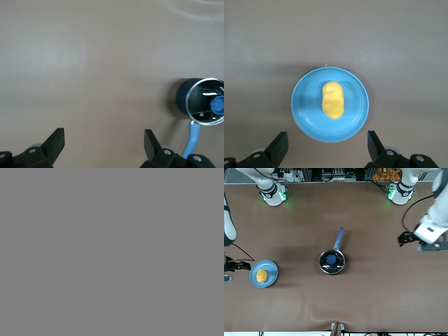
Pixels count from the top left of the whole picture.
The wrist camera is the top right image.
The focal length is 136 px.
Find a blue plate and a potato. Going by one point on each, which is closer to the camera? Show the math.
Blue plate: pixel (305, 115), depth ≈ 36.5 cm
Potato: pixel (333, 99), depth ≈ 31.6 cm
Compare the depths: 31.6 < 36.5
Closer to the camera: potato
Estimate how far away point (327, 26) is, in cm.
33.4
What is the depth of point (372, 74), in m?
0.35
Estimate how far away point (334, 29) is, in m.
0.34
